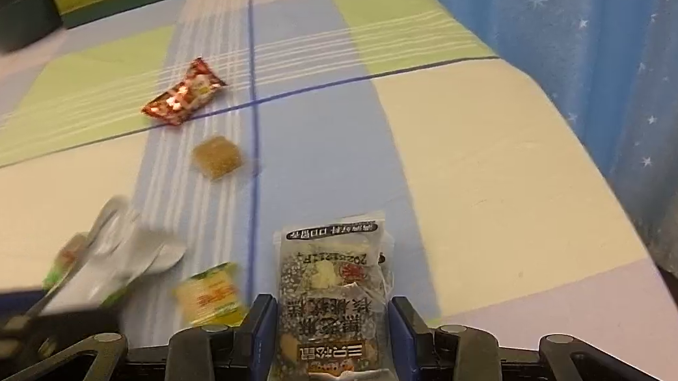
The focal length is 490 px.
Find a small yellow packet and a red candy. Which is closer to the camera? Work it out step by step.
Small yellow packet: at (208, 297), depth ≈ 18.9 cm
Red candy: at (201, 82), depth ≈ 30.4 cm
Depths: 18.9 < 30.4
Answer: small yellow packet
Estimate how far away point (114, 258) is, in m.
0.191
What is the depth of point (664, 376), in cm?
14.1
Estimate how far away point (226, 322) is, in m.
0.181
